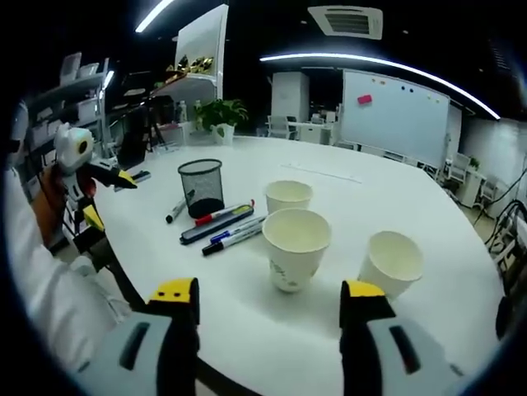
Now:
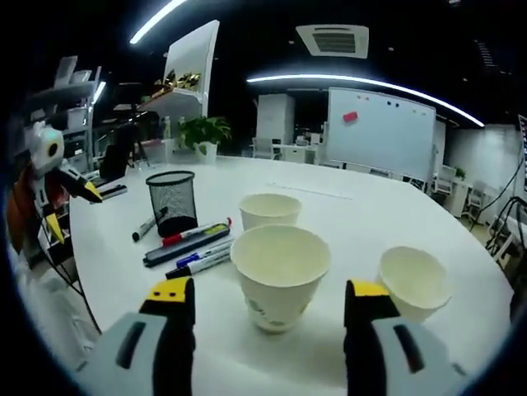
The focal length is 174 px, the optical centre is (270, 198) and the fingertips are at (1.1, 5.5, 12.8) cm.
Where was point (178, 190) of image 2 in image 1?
[207, 177]
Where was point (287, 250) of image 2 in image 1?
[301, 228]
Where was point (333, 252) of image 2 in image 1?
[335, 232]
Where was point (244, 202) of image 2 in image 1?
[267, 188]
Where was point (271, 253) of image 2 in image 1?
[289, 230]
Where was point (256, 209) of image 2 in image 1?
[277, 195]
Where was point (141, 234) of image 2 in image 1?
[174, 216]
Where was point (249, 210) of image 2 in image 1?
[271, 196]
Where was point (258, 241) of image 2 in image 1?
[280, 221]
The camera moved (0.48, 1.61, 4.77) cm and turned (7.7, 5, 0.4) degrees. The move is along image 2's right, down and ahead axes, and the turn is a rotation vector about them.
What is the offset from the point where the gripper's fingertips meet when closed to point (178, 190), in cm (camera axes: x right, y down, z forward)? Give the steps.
Same point in image 1: (207, 177)
Lens distortion: too large to triangulate
Depth by eye ≈ 23.7 cm
Right of the camera ≈ -14.0 cm
Down from the camera ≈ -1.3 cm
From the fingertips = (right, down, depth) - fingertips = (-14.0, -1.3, 23.7) - (1.1, 5.5, 12.8) = (-15.1, -6.8, 10.9) cm
If I closed now, would that point be between the fingertips? no
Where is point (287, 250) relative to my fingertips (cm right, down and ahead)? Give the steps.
Same point in image 1: (301, 228)
Lens distortion: small
Corrected for the turn = (301, 228) rotated by (-7.7, -5, -0.4) degrees = (287, 252)
Disparity in y = 252 - 250 = 2 px, too small to triangulate
Depth by eye ≈ 15.2 cm
Right of the camera ≈ 1.5 cm
Down from the camera ≈ 4.7 cm
From the fingertips = (right, down, depth) - fingertips = (1.5, 4.7, 15.2) - (1.1, 5.5, 12.8) = (0.4, -0.8, 2.4) cm
If I closed now, would that point be between the fingertips? no
